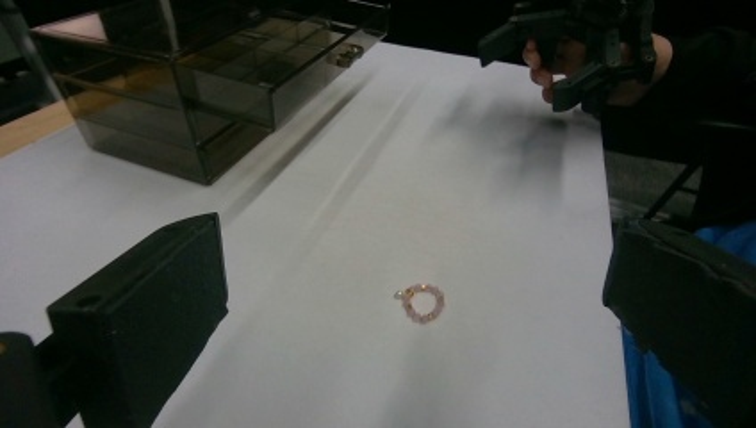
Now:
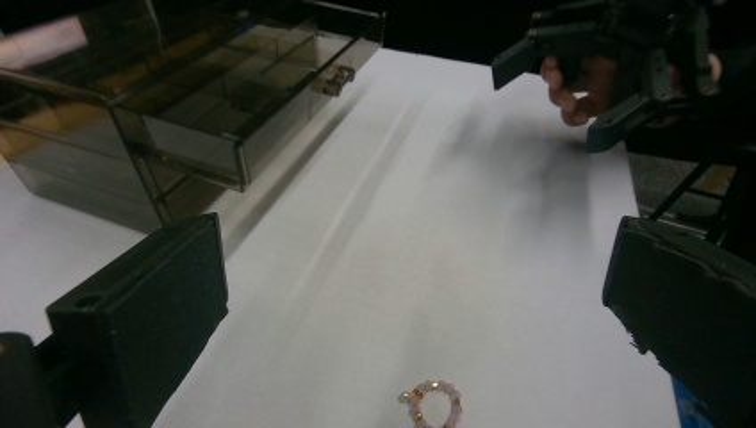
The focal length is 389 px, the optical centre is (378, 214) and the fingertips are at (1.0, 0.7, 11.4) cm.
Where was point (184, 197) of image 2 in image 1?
[220, 149]
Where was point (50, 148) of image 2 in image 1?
[113, 109]
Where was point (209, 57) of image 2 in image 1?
[240, 39]
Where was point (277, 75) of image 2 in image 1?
[297, 54]
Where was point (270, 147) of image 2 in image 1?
[294, 104]
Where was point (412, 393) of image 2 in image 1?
[405, 292]
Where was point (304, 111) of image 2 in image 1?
[321, 77]
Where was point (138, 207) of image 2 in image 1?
[184, 154]
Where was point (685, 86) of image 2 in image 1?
[633, 57]
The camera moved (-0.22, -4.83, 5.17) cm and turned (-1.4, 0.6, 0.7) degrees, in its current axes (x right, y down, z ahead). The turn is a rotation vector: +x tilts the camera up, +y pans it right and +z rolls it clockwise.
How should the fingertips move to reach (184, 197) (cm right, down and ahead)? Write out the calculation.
Match in image 1: (220, 149)
Lens distortion: small
With the camera's turn undone = (220, 149) rotated by (1.4, -0.6, -0.7) degrees = (214, 141)
Disparity in y = 141 - 197 = -56 px
Pixels from centre = 141 - 214 = -73 px
Depth = (focal length × move down - pixels from centre × move ahead) / disparity = (389 × (-4.83) - (-73) × 5.17) / (-56) = (-1878.87 - (-377.41)) / (-56) = -1501.46 / (-56) = 26.8 cm
Right of the camera = (x - centre x) × depth / focal length = (184 - 378) × 26.8 / 389 = -13.4 cm
Down from the camera = (y - centre y) × depth / focal length = (197 - 214) × 26.8 / 389 = -1.2 cm
From the fingertips = (right, down, depth) - fingertips = (-13.4, -1.2, 26.8) - (1.0, 0.7, 11.4) = (-14.4, -1.9, 15.4) cm
Between the fingers? no
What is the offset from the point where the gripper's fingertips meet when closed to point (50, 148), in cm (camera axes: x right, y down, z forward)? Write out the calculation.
Match in image 1: (113, 109)
Lens distortion: small
With the camera's turn undone = (113, 109) rotated by (1.4, -0.6, -0.7) degrees = (104, 101)
Disparity in x = 104 - 50 = 54 px
Pixels from centre = 104 - 378 = -274 px
Depth = (focal length × move right - pixels from centre × move ahead) / disparity = (389 × (-0.22) - (-274) × 5.17) / 54 = (-85.58 - (-1416.58)) / 54 = 1331 / 54 = 24.6 cm
Right of the camera ≈ -21.0 cm
Down from the camera ≈ -4.2 cm
From the fingertips = (right, down, depth) - fingertips = (-21.0, -4.2, 24.6) - (1.0, 0.7, 11.4) = (-22.0, -4.9, 13.2) cm
Between the fingers? no
